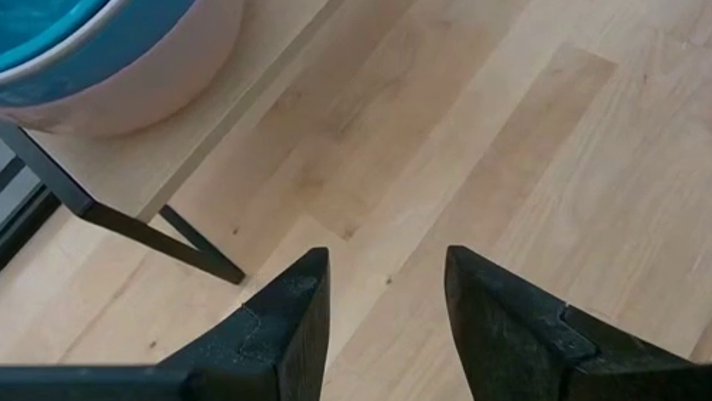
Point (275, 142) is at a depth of 419 millimeters.
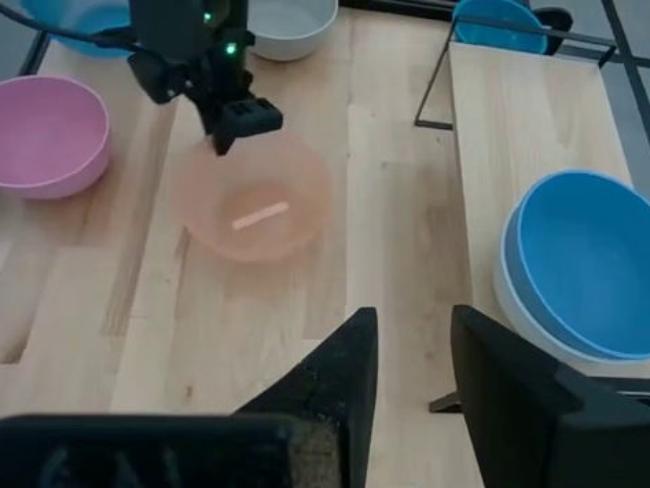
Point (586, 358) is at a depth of 293 millimeters.
